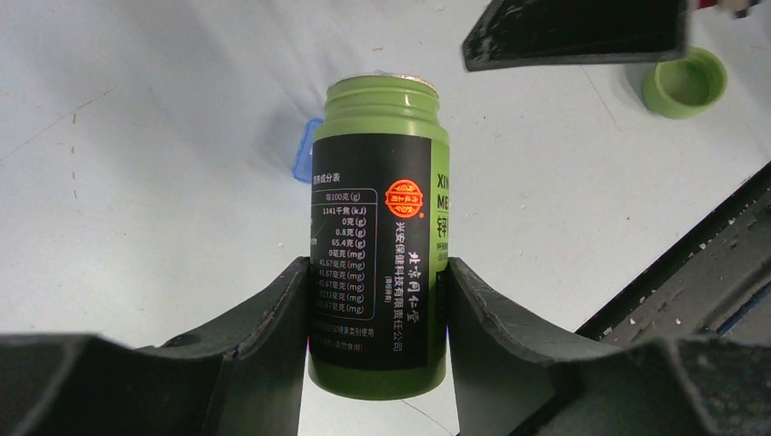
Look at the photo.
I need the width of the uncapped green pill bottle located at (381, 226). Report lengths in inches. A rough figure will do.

roughly 2 inches

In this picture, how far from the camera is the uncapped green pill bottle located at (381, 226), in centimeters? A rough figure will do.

Maybe 12 centimeters.

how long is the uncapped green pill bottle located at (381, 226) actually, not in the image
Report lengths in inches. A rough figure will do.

About 4 inches, I think.

